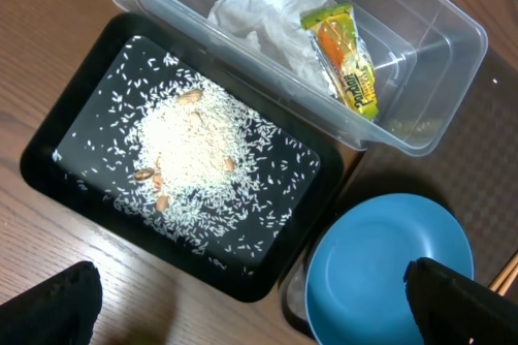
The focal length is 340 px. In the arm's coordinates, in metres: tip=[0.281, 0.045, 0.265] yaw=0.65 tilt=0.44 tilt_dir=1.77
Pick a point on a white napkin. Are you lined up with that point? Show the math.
White napkin: at (261, 5)
Spot straight below the gripper: (200, 176)
Error right in the picture ≈ 0.059 m
Error up in the picture ≈ 0.174 m
Picture right, in the arm's axes = (cos(yaw), sin(yaw)) = (cos(0.65), sin(0.65)) = (0.796, 0.605)
Picture up, in the arm's axes = (-sin(yaw), cos(yaw)) = (-0.605, 0.796)
Move = error right * picture right + error up * picture up = 0.059 * (0.796, 0.605) + 0.174 * (-0.605, 0.796) = (-0.058, 0.174) m
New position = tip + move = (0.281, 0.045) + (-0.058, 0.174) = (0.223, 0.219) m
Distance to move = sqrt((-0.058)^2 + 0.174^2) = 0.183 m
Lined up (within 0.02 m)? 0.183 >= 0.02, so no
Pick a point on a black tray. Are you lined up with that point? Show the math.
Black tray: at (45, 175)
Spot straight below the gripper: (200, 176)
Error right in the picture ≈ -0.154 m
Error up in the picture ≈ 0.003 m
Picture right, in the arm's axes = (cos(yaw), sin(yaw)) = (cos(0.65), sin(0.65)) = (0.796, 0.605)
Picture up, in the arm's axes = (-sin(yaw), cos(yaw)) = (-0.605, 0.796)
Move = error right * picture right + error up * picture up = -0.154 * (0.796, 0.605) + 0.003 * (-0.605, 0.796) = (-0.124, -0.091) m
New position = tip + move = (0.281, 0.045) + (-0.124, -0.091) = (0.157, -0.046) m
Distance to move = sqrt((-0.124)^2 + (-0.091)^2) = 0.154 m
Lined up (within 0.02 m)? 0.154 >= 0.02, so no
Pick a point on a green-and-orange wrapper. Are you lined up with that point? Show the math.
Green-and-orange wrapper: at (338, 44)
Spot straight below the gripper: (200, 176)
Error right in the picture ≈ 0.136 m
Error up in the picture ≈ 0.135 m
Picture right, in the arm's axes = (cos(yaw), sin(yaw)) = (cos(0.65), sin(0.65)) = (0.796, 0.605)
Picture up, in the arm's axes = (-sin(yaw), cos(yaw)) = (-0.605, 0.796)
Move = error right * picture right + error up * picture up = 0.136 * (0.796, 0.605) + 0.135 * (-0.605, 0.796) = (0.027, 0.190) m
New position = tip + move = (0.281, 0.045) + (0.027, 0.190) = (0.308, 0.235) m
Distance to move = sqrt(0.027^2 + 0.190^2) = 0.192 m
Lined up (within 0.02 m)? 0.192 >= 0.02, so no
